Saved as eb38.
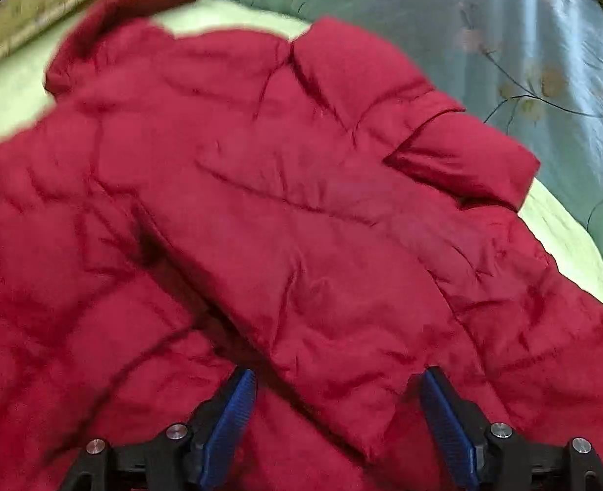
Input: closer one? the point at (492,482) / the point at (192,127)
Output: The point at (492,482)
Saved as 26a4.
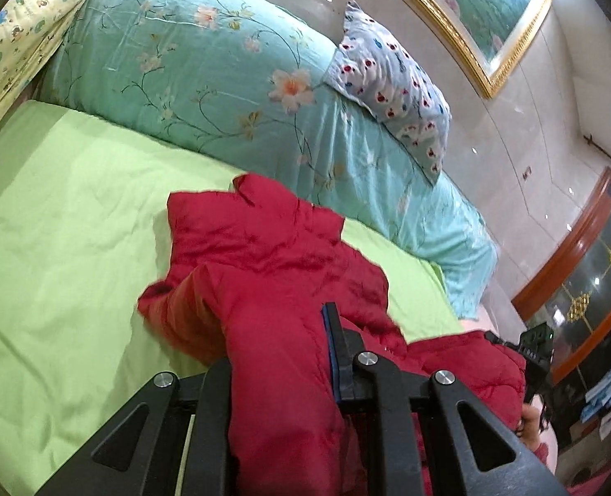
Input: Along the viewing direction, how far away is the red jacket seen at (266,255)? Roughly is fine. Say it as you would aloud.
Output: Thirty-five centimetres
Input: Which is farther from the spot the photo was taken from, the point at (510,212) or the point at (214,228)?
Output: The point at (510,212)
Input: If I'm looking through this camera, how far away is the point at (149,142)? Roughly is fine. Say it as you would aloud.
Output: Forty-two centimetres
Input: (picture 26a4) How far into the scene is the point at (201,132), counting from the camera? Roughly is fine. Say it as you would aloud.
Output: Forty-seven centimetres
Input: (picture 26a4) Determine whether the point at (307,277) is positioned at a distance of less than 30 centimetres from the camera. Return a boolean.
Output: False
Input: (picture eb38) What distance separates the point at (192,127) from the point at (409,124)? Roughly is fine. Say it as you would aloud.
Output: Seventeen centimetres
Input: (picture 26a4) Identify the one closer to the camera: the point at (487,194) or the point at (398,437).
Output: The point at (398,437)
